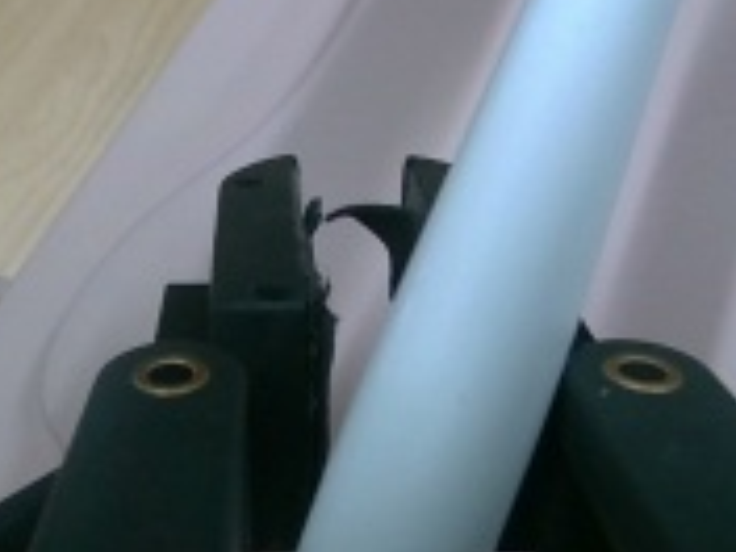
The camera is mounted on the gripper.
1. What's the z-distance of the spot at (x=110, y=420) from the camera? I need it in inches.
2.9 inches
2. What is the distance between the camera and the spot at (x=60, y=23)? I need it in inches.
13.7 inches
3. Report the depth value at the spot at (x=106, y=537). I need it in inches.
2.4 inches
